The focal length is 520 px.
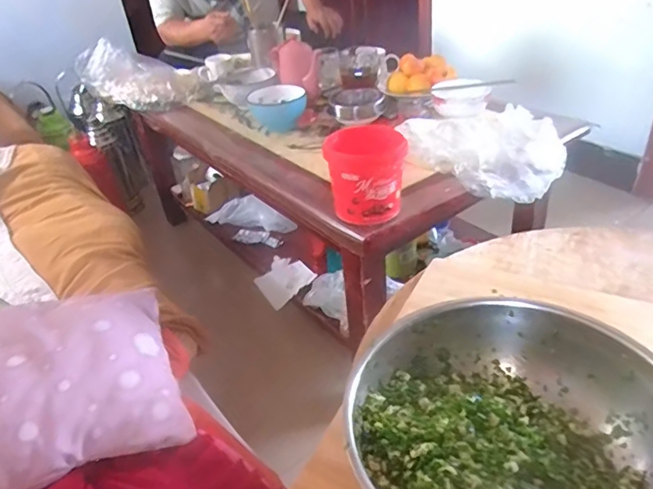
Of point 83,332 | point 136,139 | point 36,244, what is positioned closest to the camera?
point 83,332

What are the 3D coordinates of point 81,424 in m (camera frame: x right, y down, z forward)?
(-0.288, 0.211, 0.606)

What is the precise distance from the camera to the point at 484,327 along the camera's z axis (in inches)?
21.85

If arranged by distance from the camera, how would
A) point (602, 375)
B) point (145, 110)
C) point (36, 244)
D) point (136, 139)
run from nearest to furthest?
1. point (602, 375)
2. point (36, 244)
3. point (145, 110)
4. point (136, 139)

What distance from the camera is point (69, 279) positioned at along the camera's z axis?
957 millimetres

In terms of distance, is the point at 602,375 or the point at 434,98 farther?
the point at 434,98

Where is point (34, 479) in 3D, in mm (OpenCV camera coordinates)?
(-333, 268, 589)

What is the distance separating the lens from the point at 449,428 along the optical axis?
0.430 m

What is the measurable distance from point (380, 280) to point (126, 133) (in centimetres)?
134.6

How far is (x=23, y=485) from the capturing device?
0.587 metres

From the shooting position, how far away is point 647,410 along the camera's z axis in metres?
0.462

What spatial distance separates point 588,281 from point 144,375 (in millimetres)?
625

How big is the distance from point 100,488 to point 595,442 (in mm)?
533

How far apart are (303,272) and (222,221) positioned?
0.358 metres

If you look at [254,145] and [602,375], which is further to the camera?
[254,145]

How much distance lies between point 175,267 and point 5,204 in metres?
0.771

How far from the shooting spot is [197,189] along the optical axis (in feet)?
5.335

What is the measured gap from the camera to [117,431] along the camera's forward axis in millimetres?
615

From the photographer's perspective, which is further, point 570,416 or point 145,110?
point 145,110

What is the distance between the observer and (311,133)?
123.3cm

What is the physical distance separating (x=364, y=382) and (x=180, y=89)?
1225 millimetres

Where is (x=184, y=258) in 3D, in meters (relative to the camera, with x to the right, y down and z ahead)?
(-0.505, 0.051, 1.838)

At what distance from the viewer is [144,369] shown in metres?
0.685
